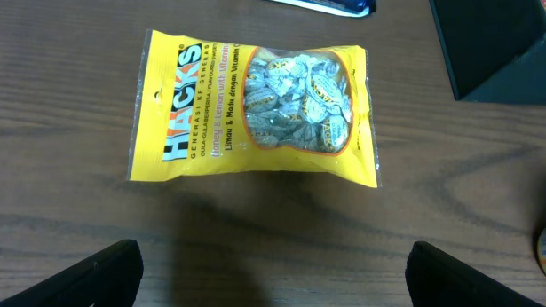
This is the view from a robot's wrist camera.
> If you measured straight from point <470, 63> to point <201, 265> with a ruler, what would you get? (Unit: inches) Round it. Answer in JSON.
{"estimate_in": 10}
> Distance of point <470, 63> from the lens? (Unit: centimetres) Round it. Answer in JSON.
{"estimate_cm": 23}
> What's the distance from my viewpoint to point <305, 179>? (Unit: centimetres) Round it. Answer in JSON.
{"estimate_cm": 21}
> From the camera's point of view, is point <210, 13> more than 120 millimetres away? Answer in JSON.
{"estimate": true}
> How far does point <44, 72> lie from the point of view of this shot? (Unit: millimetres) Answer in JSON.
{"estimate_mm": 220}
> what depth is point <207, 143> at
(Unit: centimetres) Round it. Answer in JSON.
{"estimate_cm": 18}
